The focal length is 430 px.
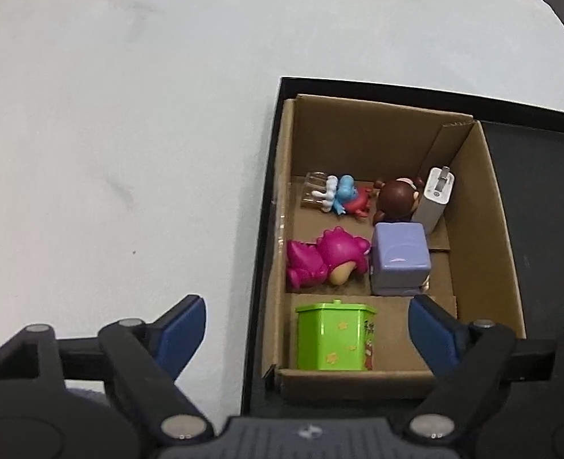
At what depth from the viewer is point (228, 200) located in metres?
0.370

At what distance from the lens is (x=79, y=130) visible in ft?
1.358

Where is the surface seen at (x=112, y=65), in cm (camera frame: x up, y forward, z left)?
(19.8, 47.1, 21.3)

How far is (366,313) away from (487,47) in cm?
45.2

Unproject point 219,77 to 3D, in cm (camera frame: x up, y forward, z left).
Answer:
(17.0, 45.6, 7.2)

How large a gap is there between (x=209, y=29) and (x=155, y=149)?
0.704ft

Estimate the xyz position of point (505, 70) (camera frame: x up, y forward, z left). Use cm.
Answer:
(20.7, 47.9, -29.4)

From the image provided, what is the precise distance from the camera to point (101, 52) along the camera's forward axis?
0.488m

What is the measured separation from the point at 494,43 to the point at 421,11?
11.8 cm

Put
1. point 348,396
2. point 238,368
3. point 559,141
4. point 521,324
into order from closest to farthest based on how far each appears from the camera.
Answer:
point 521,324
point 348,396
point 238,368
point 559,141

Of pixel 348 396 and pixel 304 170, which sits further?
pixel 304 170

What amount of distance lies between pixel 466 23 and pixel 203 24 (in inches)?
15.02

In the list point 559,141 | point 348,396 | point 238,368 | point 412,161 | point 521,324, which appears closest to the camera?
point 521,324

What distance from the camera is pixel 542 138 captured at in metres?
0.407

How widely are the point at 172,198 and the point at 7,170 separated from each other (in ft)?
0.665

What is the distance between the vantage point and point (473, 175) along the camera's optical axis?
0.302 meters

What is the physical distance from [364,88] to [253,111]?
115 mm

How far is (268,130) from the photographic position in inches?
16.25

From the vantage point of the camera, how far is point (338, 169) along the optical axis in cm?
35.7

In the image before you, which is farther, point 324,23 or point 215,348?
point 324,23

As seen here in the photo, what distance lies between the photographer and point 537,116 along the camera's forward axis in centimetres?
39.6

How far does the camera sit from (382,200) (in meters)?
0.335
